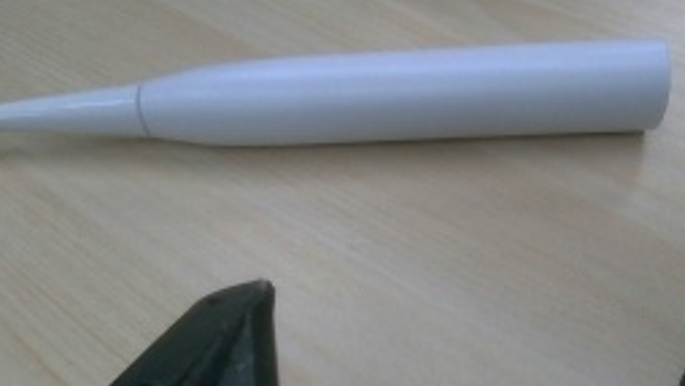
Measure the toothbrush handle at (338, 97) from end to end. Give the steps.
True span ≈ 14.9 cm
Edge pixels: (141, 106), (667, 84)
Span in pixels = sqrt((667 - 141)^2 + (106 - 84)^2) = 526 px
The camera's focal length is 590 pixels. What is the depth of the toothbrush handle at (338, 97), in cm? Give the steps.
Depth = focal length * true span / span in pixels = 590 * 14.9 / 526 = 16.7 cm
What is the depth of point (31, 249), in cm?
16.6
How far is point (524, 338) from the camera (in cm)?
14.6
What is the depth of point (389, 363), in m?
0.145
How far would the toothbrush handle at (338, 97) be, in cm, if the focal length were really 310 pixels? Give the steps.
Depth = focal length * true span / span in pixels = 310 * 14.9 / 526 = 8.8 cm
